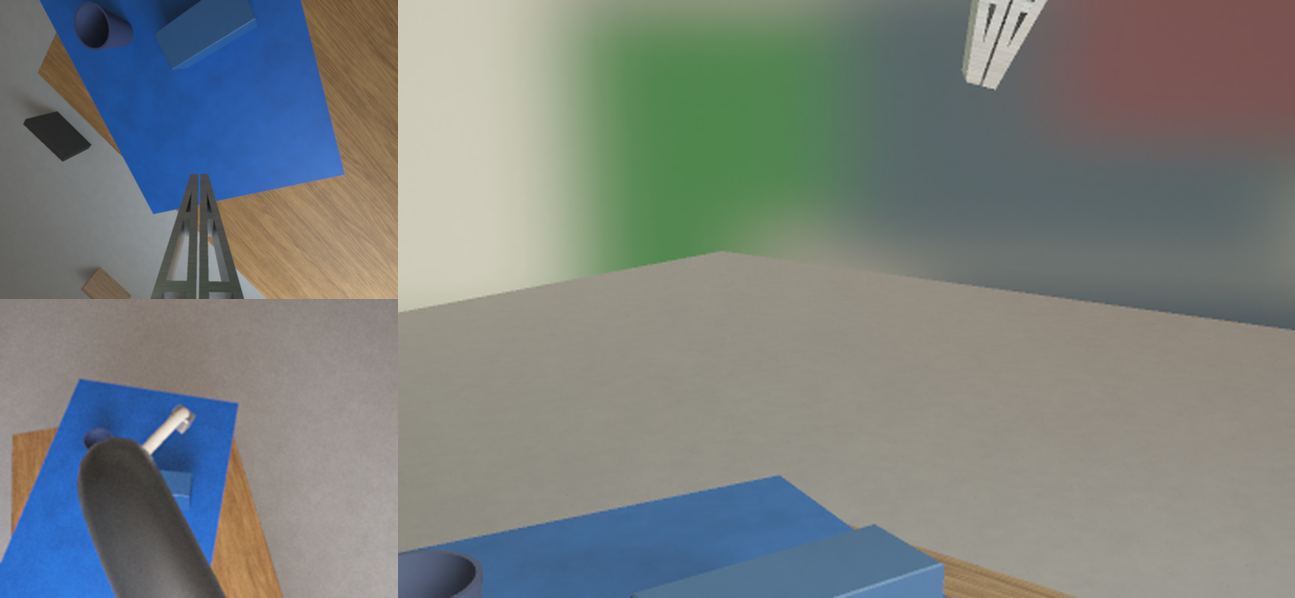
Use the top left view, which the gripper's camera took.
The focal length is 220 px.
### Work out how far the block at 204,30 is from the camera's viewpoint.
~30.8 centimetres.

### Report the depth value at the cup at 97,28.
~38.8 centimetres.

### Tell me the distance between the camera and pixel 163,250.
~182.1 centimetres.

